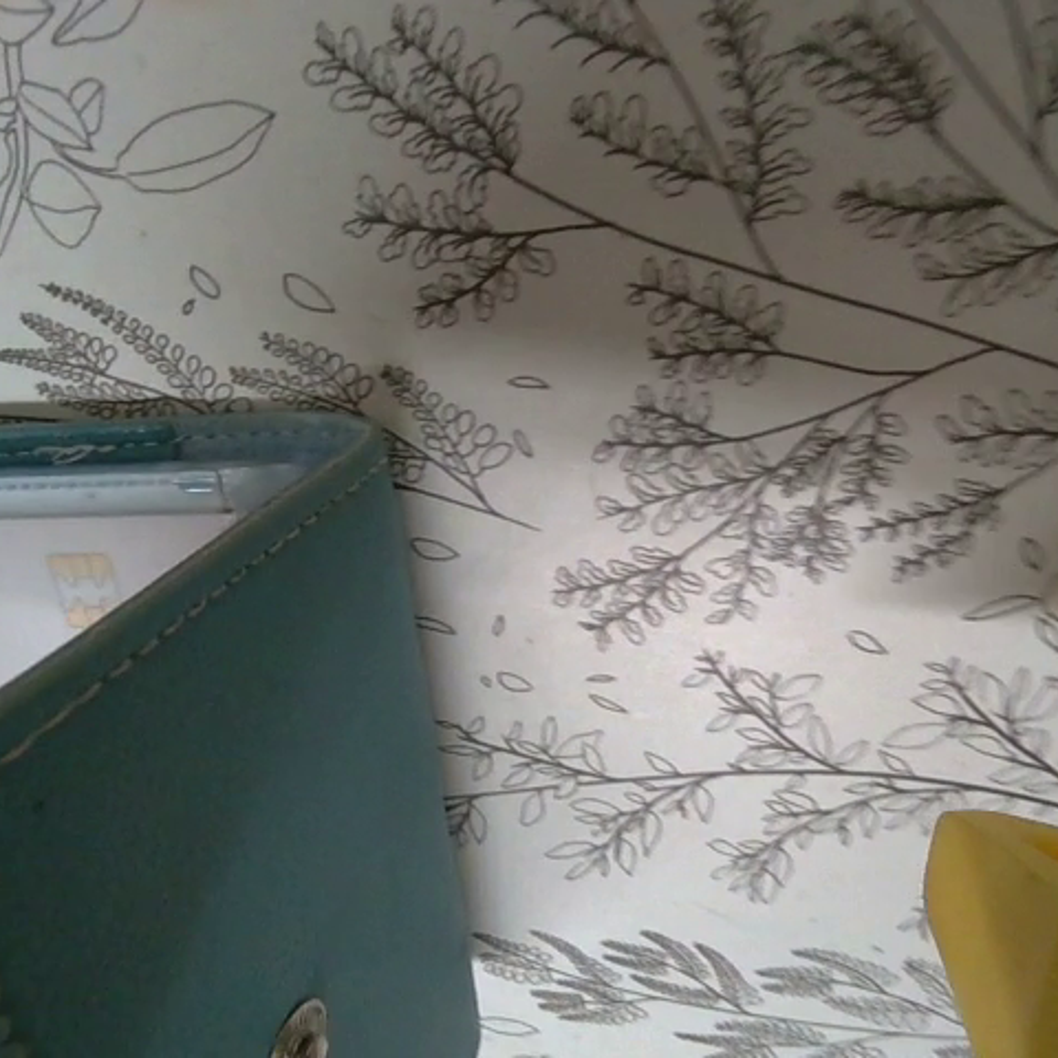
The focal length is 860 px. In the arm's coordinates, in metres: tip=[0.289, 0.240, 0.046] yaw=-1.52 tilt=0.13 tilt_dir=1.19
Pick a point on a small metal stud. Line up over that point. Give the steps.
Small metal stud: pixel (303, 1021)
Where the gripper would land: (599, 684)
Error right in the image ~ -0.029 m
Error up in the image ~ -0.018 m
Image right, in the arm's axes = (cos(yaw), sin(yaw)) = (cos(-1.52), sin(-1.52)) = (0.051, -0.999)
Image up, in the arm's axes = (-sin(yaw), cos(yaw)) = (0.999, 0.051)
Move = error right * image right + error up * image up = -0.029 * (0.051, -0.999) + (-0.018) * (0.999, 0.051) = (-0.019, 0.028) m
Target = tip + move = (0.289, 0.240) + (-0.019, 0.028) = (0.270, 0.268) m
Length of the move = sqrt((-0.019)**2 + 0.028**2) = 0.034 m
Lined up already (within 0.02 m)? 0.034 >= 0.02, so no
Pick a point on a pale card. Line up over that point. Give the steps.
Pale card: pixel (29, 585)
Where the gripper would land: (599, 684)
Error right in the image ~ -0.078 m
Error up in the image ~ 0.018 m
Image right, in the arm's axes = (cos(yaw), sin(yaw)) = (cos(-1.52), sin(-1.52)) = (0.051, -0.999)
Image up, in the arm's axes = (-sin(yaw), cos(yaw)) = (0.999, 0.051)
Move = error right * image right + error up * image up = -0.078 * (0.051, -0.999) + 0.018 * (0.999, 0.051) = (0.014, 0.079) m
Target = tip + move = (0.289, 0.240) + (0.014, 0.079) = (0.303, 0.319) m
Length of the move = sqrt(0.014**2 + 0.079**2) = 0.080 m
Lined up already (within 0.02 m)? 0.080 >= 0.02, so no
